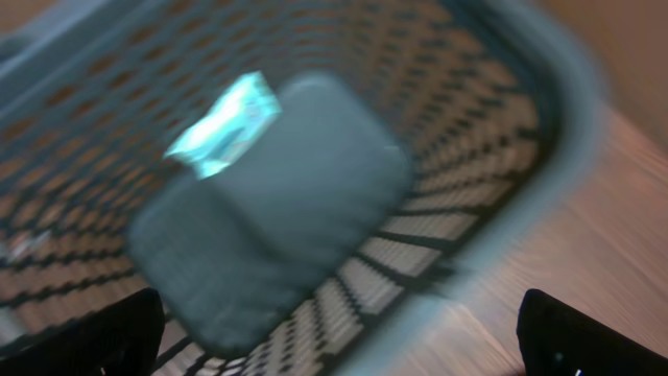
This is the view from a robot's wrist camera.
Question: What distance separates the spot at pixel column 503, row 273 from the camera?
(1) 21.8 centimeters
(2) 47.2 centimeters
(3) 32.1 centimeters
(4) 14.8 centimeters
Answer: 2

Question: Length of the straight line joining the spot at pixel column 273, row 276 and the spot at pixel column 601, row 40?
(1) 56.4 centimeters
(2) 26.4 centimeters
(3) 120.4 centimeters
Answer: 1

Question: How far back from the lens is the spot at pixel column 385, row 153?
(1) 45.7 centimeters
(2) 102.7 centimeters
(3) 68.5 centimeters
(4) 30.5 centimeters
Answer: 1

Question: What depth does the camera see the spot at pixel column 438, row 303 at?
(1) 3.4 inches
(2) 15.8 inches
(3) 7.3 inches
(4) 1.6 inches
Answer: 3

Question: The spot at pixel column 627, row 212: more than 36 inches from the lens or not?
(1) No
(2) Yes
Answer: 1

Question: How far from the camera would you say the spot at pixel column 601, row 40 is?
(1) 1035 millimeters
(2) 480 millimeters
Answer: 2

